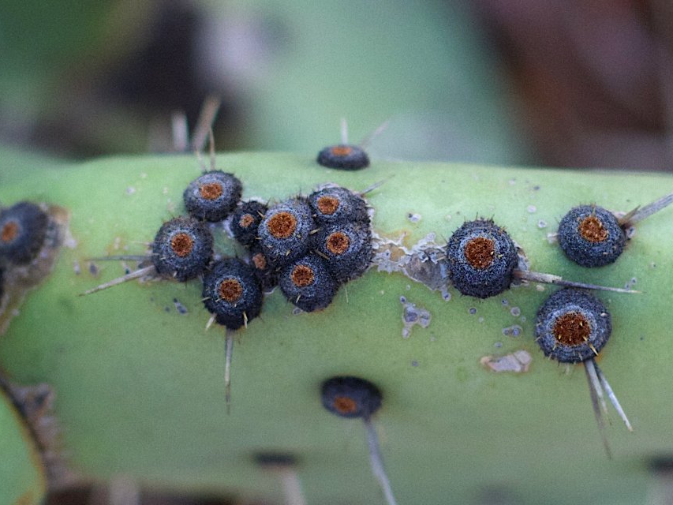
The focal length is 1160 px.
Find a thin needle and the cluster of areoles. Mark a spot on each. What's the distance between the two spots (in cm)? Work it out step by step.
Thin needle: pixel (564, 282), depth ~ 11.8 cm
Cluster of areoles: pixel (272, 248), depth ~ 12.1 cm
Difference across the image ~ 3.0 cm
Depth difference = 12.1 - 11.8 = 0.3 cm
Total distance = sqrt(difference across the image**2 + depth difference**2) = sqrt(3.0**2 + 0.3**2) = 3.0 cm
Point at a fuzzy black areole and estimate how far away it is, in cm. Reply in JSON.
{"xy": [481, 259], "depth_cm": 11.8}
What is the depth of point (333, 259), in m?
0.121
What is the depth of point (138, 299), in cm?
13.1
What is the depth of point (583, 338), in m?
0.118
